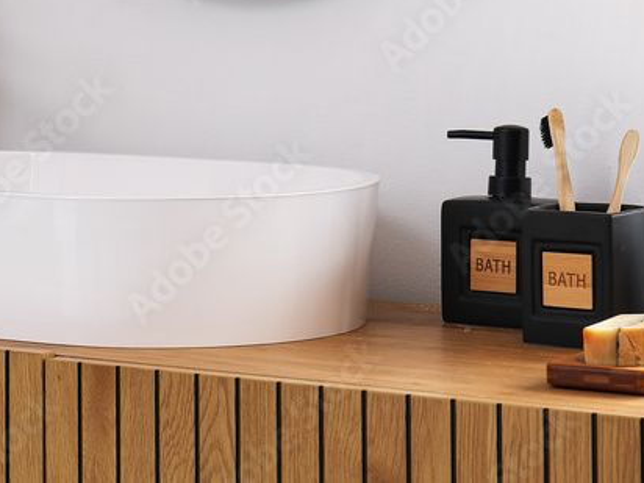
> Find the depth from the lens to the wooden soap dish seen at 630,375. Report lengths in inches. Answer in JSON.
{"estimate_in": 77.0}
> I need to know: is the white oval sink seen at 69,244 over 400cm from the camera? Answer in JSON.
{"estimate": false}
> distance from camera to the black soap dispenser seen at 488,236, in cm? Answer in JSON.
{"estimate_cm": 227.0}
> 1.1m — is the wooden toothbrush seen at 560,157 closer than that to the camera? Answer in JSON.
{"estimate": false}
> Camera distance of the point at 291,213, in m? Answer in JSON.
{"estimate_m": 2.177}
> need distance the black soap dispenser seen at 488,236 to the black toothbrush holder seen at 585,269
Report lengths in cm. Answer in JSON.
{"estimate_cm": 13.5}
